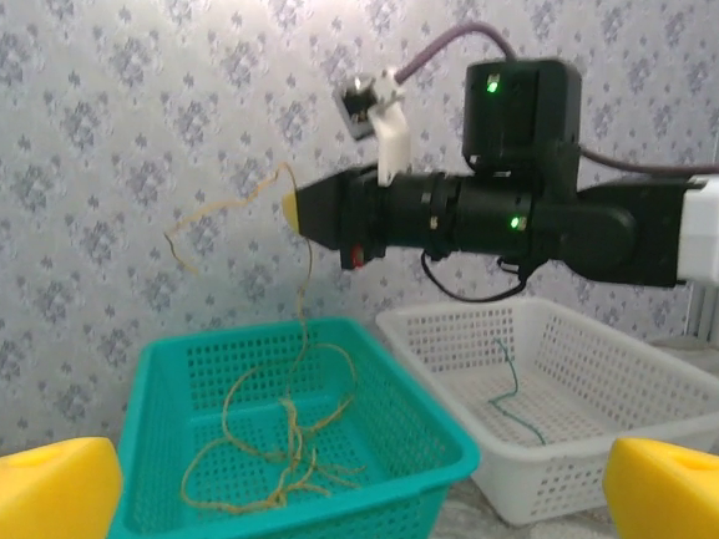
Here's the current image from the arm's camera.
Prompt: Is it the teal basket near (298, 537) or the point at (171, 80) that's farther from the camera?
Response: the point at (171, 80)

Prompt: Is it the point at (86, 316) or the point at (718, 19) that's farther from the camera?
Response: the point at (718, 19)

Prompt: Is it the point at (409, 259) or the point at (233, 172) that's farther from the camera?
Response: the point at (409, 259)

